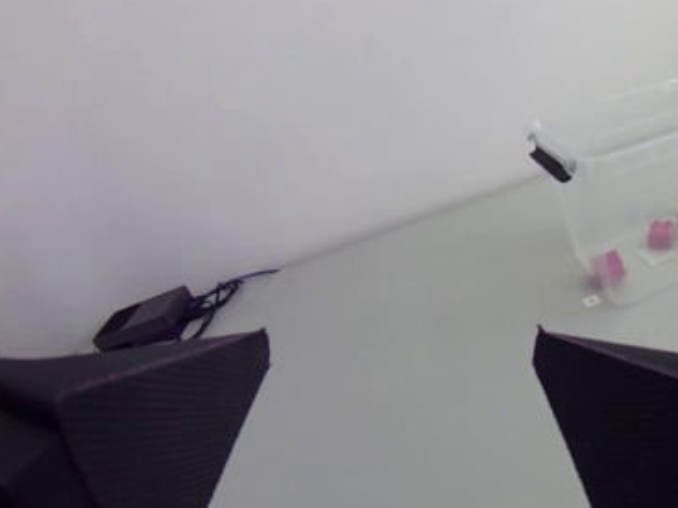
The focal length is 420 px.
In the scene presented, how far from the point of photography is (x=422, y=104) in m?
0.689

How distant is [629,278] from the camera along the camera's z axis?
337 millimetres

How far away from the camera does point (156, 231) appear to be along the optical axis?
84.3cm

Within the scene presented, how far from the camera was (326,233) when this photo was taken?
798mm

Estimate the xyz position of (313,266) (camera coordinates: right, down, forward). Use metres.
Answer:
(-0.050, 0.025, 0.809)

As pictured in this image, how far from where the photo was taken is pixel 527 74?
0.627 meters

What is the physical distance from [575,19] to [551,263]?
0.458 m

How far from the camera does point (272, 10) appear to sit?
2.200ft

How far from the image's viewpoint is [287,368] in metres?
0.465

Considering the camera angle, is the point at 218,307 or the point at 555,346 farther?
the point at 218,307

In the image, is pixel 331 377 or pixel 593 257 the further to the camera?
pixel 331 377

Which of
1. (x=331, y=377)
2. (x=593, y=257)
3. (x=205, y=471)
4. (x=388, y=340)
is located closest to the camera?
(x=205, y=471)

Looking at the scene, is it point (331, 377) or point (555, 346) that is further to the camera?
point (331, 377)

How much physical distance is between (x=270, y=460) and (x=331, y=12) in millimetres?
688

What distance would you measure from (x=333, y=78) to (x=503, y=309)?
49.3cm

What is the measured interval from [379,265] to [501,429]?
40.6 cm

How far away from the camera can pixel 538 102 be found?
2.107 ft

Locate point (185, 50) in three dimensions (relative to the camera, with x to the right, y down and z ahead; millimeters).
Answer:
(-314, -389, 717)

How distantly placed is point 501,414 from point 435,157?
49.5cm

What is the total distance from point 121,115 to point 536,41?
828 millimetres

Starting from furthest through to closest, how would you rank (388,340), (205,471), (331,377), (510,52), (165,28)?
(165,28)
(510,52)
(388,340)
(331,377)
(205,471)

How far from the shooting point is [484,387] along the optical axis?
38.6 cm

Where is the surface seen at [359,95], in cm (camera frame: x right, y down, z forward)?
(3.1, -28.0, 70.3)
